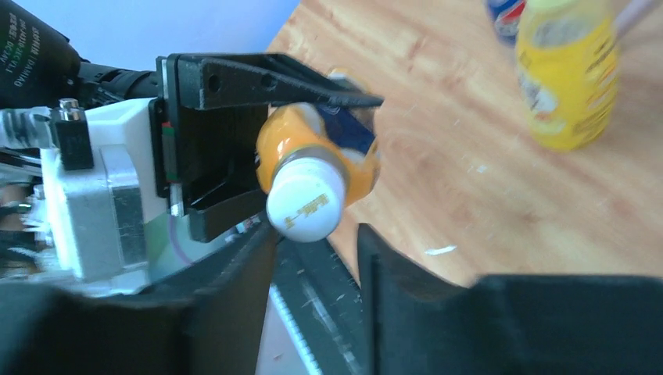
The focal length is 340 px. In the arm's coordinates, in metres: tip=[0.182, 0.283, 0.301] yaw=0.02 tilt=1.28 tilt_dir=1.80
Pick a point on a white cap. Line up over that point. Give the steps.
White cap: pixel (307, 193)
Going straight down, the gripper lands at: (314, 226)
Offset right in the picture ≈ 0.014 m (as if seen from straight overhead; perspective puts the point's pixel left of the landing spot)
Offset up in the picture ≈ 0.007 m
Picture right, in the arm's axes = (cos(yaw), sin(yaw)) = (cos(0.02), sin(0.02)) = (1.000, 0.020)
Picture up, in the arm's axes = (-sin(yaw), cos(yaw)) = (-0.020, 1.000)
Move = offset right × picture right + offset up × picture up = 0.014 × (1.000, 0.020) + 0.007 × (-0.020, 1.000) = (0.014, 0.007) m
New position = tip + move = (0.182, 0.283) + (0.014, 0.007) = (0.196, 0.290) m
Length of the move = √(0.014² + 0.007²) = 0.016 m
Lined up already (within 0.02 m)? 0.016 < 0.02, so yes
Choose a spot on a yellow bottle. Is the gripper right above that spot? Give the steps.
Yellow bottle: pixel (564, 44)
Going straight down, the gripper lands at: (314, 226)
Offset right in the picture ≈ 0.114 m
Offset up in the picture ≈ 0.123 m
Picture right, in the arm's axes = (cos(yaw), sin(yaw)) = (cos(0.02), sin(0.02)) = (1.000, 0.020)
Picture up, in the arm's axes = (-sin(yaw), cos(yaw)) = (-0.020, 1.000)
Move = offset right × picture right + offset up × picture up = 0.114 × (1.000, 0.020) + 0.123 × (-0.020, 1.000) = (0.112, 0.125) m
New position = tip + move = (0.182, 0.283) + (0.112, 0.125) = (0.294, 0.408) m
Length of the move = √(0.112² + 0.125²) = 0.168 m
Lined up (within 0.02 m)? 0.168 ≥ 0.02, so no
